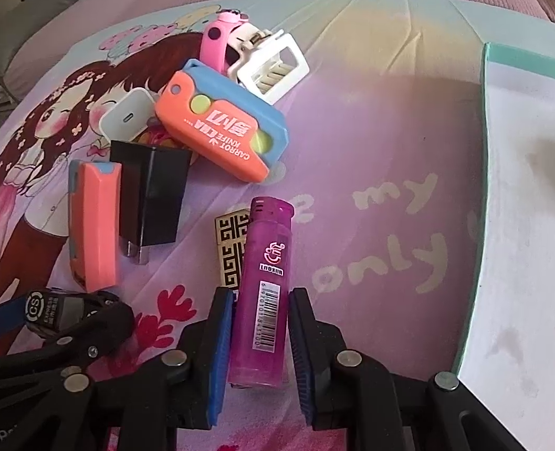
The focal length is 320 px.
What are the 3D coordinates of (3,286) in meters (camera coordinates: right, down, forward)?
(-0.217, 0.052, 0.187)

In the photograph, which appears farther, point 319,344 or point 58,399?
point 319,344

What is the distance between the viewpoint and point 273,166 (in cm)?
17.6

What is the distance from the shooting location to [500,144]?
14.1 cm

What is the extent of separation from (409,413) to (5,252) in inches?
11.77

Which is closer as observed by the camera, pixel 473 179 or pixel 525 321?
pixel 525 321

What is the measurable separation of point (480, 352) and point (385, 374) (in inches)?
2.50

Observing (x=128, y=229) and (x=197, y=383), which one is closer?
(x=197, y=383)

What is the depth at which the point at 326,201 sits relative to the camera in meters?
0.158

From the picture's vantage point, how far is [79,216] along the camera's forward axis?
14.2 cm

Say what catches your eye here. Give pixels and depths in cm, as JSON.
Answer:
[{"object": "purple lighter", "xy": [262, 293], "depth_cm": 11.5}, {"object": "white clip", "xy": [272, 65], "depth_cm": 19.0}, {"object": "black block", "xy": [151, 199], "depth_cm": 14.7}, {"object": "gold patterned lighter", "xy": [229, 243], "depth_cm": 14.7}]

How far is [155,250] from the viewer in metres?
0.168

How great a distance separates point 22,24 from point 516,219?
1546mm

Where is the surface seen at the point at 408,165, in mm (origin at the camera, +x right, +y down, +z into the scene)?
(67, -30, 154)

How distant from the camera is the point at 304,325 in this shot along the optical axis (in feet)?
0.308

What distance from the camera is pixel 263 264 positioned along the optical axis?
122 mm

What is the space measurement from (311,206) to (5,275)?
0.244 metres

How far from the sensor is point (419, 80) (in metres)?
0.180
